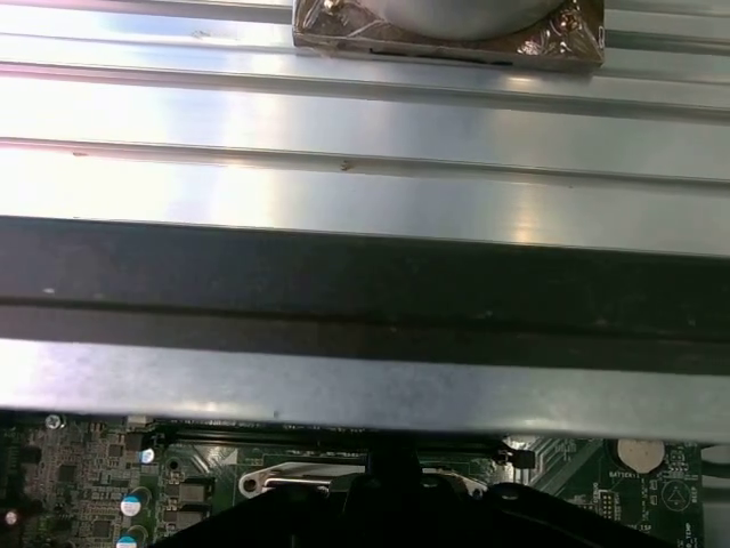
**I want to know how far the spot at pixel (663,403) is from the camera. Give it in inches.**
about 4.3 in

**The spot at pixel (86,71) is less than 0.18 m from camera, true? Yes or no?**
no

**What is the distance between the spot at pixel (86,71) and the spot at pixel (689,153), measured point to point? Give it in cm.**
about 31.4 cm

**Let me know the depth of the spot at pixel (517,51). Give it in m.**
about 0.227 m

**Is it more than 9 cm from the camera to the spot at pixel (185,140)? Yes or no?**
yes

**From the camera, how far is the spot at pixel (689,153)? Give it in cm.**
about 23.3 cm

